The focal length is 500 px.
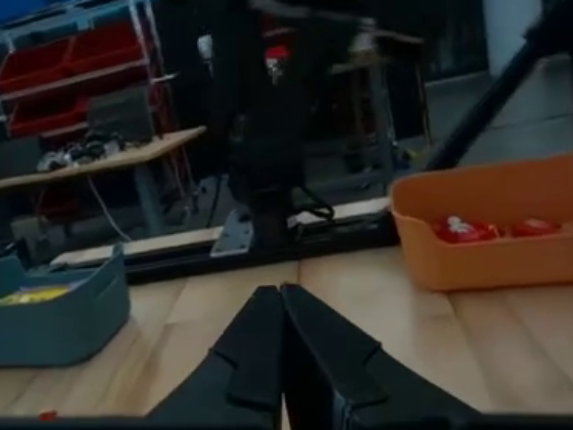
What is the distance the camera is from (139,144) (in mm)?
2824

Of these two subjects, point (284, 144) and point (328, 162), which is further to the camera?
point (328, 162)

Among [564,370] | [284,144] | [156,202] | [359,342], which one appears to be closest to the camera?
[359,342]

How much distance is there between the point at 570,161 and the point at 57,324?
0.524 m

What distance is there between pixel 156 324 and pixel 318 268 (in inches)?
7.56

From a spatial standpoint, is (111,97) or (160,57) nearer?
(111,97)

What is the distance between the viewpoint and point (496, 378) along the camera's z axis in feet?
1.167

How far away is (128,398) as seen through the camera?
0.402m

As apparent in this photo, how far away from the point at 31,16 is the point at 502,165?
3570 mm

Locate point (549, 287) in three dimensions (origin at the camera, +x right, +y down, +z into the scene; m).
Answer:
(0.223, 0.062, 0.454)

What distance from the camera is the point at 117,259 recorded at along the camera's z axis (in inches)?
20.86

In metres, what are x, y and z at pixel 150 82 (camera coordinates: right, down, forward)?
(-0.914, -0.883, 3.249)

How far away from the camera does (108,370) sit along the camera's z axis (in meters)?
0.449

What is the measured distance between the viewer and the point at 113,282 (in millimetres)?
509

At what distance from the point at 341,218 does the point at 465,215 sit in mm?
166

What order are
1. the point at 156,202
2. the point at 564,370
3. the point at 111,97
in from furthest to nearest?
the point at 111,97, the point at 156,202, the point at 564,370

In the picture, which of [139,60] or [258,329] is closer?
[258,329]

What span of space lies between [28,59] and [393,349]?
11.823ft

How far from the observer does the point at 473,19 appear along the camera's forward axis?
395.0 cm

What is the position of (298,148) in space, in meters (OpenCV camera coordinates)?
(0.011, -0.074, 0.569)

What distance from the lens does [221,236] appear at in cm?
67.8

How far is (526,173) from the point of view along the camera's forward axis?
21.28 inches
